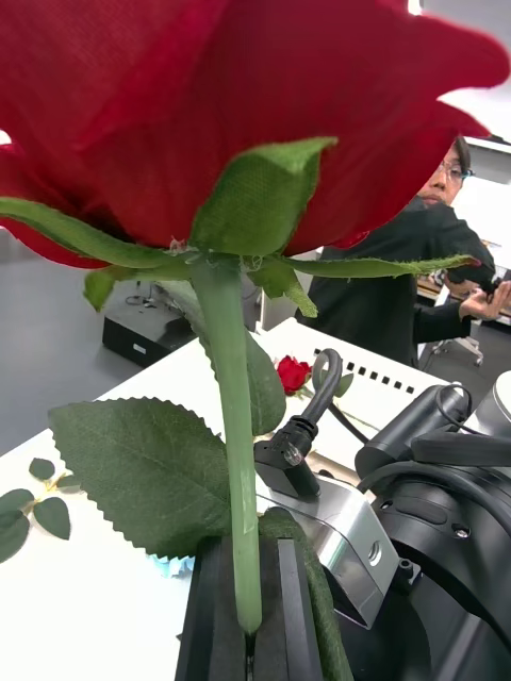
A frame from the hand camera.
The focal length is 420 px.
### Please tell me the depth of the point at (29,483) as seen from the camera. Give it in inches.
19 in

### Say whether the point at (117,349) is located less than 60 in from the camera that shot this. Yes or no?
No

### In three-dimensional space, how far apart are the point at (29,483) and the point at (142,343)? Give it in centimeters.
181 cm

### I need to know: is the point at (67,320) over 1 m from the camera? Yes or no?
Yes

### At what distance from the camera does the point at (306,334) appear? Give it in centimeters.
89 cm

